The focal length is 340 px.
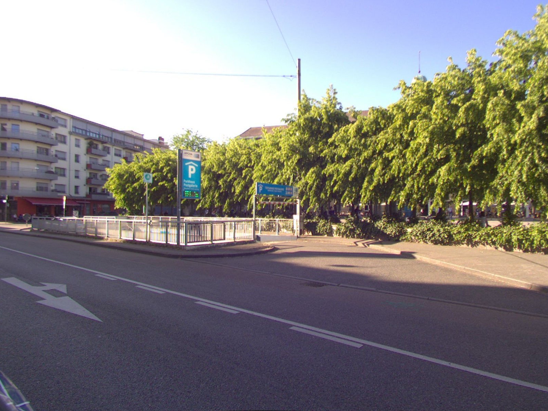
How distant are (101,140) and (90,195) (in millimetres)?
11044

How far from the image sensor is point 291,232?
22830 mm

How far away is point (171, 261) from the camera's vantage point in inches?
443

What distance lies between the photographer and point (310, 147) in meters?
23.0

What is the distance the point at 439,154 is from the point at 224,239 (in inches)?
363

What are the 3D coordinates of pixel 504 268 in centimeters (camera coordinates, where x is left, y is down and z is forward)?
(-602, 160, 908)

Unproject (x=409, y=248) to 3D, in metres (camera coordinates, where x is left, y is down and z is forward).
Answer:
(-5.28, 1.62, 13.43)

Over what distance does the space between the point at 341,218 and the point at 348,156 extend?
4.13 m

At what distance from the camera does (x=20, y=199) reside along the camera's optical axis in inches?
2036

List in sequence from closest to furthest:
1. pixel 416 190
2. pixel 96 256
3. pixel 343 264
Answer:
pixel 343 264 < pixel 96 256 < pixel 416 190

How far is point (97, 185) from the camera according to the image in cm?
6460

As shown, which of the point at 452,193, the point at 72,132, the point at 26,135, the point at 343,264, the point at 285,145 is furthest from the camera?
the point at 72,132

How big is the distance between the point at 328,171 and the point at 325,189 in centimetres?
124

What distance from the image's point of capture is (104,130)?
67570 mm

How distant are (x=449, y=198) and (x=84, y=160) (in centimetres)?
6550

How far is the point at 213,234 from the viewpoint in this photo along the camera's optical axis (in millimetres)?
14366

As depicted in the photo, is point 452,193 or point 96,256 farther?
point 452,193

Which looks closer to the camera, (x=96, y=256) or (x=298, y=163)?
(x=96, y=256)

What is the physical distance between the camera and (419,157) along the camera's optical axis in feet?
45.6

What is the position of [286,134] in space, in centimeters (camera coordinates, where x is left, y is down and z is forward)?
(-85, -463, 2282)

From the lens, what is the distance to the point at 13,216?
53.3 m

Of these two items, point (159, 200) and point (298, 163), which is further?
point (159, 200)

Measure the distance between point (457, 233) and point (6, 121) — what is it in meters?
61.9
